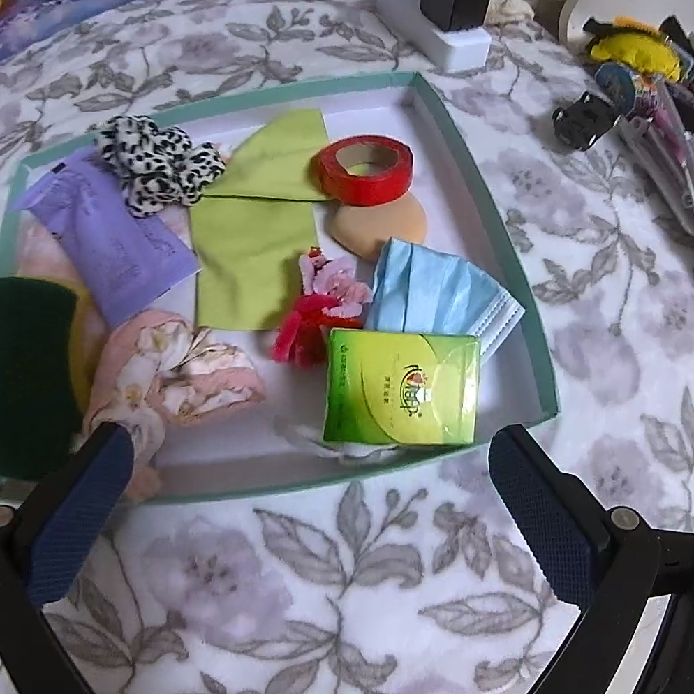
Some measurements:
If the spotted scrunchie were nudged toward the picture's centre line, which way would it travel, left or right?
right
Sweeping a vertical line from the image's left edge toward its right, would it reach the green tissue pack before the green sponge?
no
If the blue mask tows the spotted scrunchie behind it, which way is the pair heading in the image, right or left?
right
To make the green tissue pack's bounding box enclose the green sponge as well, do you extend it on the left or right side?
left
